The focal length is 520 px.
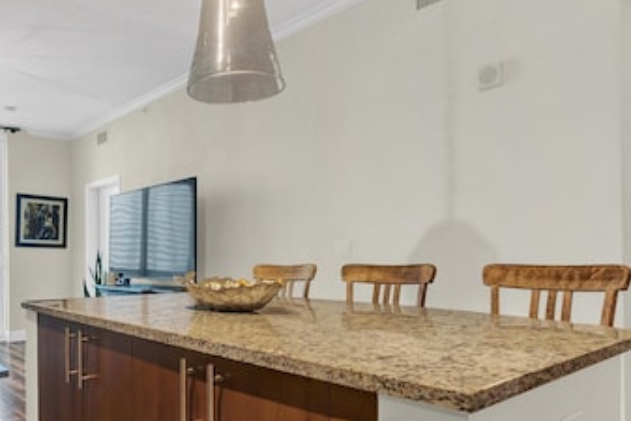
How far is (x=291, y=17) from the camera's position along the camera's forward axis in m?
3.76

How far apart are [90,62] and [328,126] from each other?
86.4 inches

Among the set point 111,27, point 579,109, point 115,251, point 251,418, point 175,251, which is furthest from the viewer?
point 115,251

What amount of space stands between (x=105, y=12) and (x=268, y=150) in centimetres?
147

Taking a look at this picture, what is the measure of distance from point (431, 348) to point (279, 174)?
2881mm

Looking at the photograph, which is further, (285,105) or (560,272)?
(285,105)

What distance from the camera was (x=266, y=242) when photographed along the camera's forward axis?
391cm

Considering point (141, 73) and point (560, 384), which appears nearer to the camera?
point (560, 384)

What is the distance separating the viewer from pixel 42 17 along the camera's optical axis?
3.39 meters

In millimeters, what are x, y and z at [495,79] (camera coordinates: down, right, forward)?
(-622, 836, 2854)

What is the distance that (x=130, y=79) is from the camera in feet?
15.4

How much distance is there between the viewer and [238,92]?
2.05 meters

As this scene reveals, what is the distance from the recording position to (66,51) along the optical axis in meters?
3.98

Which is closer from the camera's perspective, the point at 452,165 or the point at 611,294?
the point at 611,294

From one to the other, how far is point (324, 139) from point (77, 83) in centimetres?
265

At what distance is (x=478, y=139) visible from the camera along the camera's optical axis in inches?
114

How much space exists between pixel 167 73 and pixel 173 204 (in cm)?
117

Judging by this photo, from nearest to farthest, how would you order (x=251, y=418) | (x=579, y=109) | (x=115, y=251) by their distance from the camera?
1. (x=251, y=418)
2. (x=579, y=109)
3. (x=115, y=251)

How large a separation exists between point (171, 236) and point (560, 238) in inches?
120

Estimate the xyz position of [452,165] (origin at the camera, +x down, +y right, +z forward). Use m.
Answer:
(-0.22, 0.68, 2.96)

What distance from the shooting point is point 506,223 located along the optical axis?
2.77 metres

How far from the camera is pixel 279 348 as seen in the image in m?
1.00

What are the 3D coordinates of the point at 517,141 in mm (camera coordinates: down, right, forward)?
(-312, 924, 2777)
